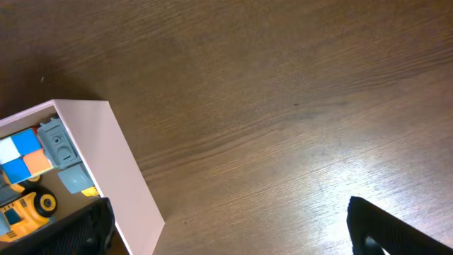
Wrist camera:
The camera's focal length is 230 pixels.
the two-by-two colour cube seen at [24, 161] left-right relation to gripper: Left.
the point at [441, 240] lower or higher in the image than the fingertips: Lower.
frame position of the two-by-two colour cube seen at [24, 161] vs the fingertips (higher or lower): Higher.
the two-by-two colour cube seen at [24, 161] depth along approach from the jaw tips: 0.141 m.
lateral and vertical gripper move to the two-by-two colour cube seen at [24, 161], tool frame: 0.224 m left and 0.070 m down.
